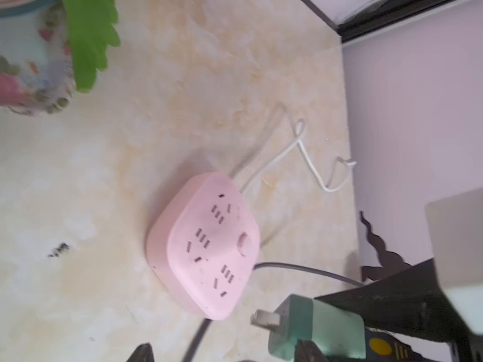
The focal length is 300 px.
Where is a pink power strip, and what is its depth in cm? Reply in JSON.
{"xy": [202, 245], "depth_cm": 23.4}
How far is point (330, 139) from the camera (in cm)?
53.5
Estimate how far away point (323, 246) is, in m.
0.485
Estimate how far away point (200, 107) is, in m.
0.285
